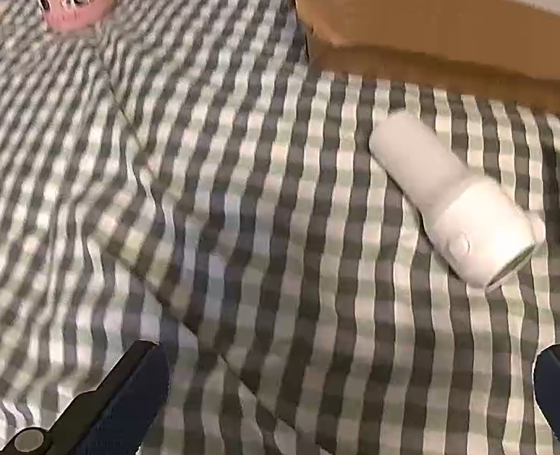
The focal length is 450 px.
Seen from the camera, which is farther off, point (268, 386) or point (205, 177)? point (205, 177)
Seen from the camera, which is farther off, point (293, 414) or point (119, 146)? point (119, 146)
Seen from the camera, which is farther off, point (312, 350) or point (155, 71)? point (155, 71)
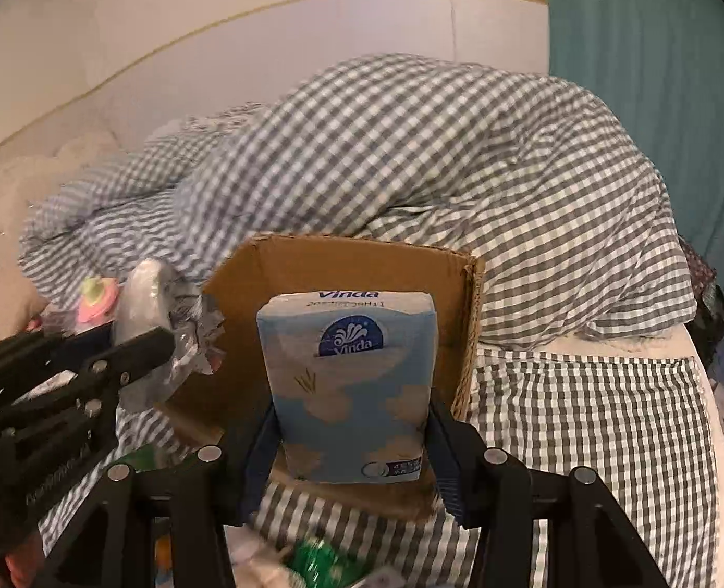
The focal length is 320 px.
Seen from the camera, which is farther off, point (511, 376) or point (178, 179)? point (178, 179)
Seen from the camera, which is farther off, point (393, 399) or point (217, 274)? point (217, 274)
